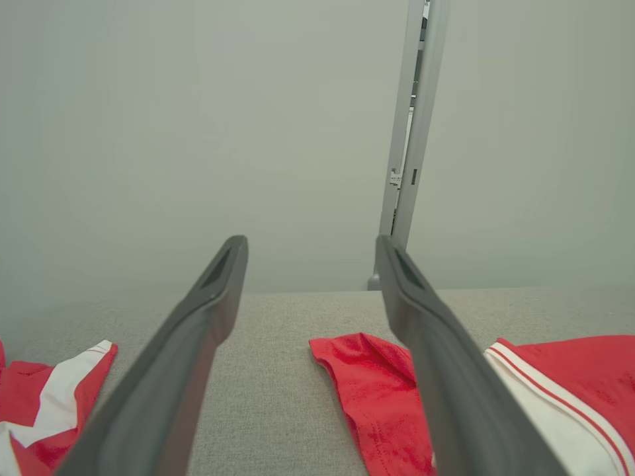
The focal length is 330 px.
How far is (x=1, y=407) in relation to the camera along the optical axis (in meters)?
0.232

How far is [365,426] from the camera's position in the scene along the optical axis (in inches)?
9.85

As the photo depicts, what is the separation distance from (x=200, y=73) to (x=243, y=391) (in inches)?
21.57

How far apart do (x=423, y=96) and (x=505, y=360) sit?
0.538 metres

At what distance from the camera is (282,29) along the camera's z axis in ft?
1.860

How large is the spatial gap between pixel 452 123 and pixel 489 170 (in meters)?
0.146

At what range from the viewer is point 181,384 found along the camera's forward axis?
0.204 ft

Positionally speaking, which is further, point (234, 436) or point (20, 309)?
point (20, 309)

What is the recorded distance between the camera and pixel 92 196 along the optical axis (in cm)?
61.7

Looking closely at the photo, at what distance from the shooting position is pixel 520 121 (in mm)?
702

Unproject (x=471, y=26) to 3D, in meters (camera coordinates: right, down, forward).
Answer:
(0.298, -0.410, 0.615)

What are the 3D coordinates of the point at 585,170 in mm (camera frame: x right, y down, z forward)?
(630, -160, 770)

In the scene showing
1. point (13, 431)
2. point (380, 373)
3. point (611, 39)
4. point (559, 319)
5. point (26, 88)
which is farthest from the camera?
point (611, 39)

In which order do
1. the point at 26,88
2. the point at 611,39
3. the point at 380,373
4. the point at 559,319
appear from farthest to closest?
1. the point at 611,39
2. the point at 26,88
3. the point at 559,319
4. the point at 380,373

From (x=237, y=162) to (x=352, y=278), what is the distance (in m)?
0.384

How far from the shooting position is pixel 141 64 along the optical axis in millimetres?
547

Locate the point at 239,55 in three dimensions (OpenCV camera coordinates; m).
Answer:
(-0.143, -0.339, 0.571)

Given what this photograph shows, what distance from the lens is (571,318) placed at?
44.9 cm

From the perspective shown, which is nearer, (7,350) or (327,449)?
(327,449)

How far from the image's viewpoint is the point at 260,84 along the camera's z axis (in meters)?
0.596

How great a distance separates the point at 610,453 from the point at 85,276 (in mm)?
848

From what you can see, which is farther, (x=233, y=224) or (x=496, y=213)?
(x=496, y=213)

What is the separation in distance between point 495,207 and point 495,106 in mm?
228
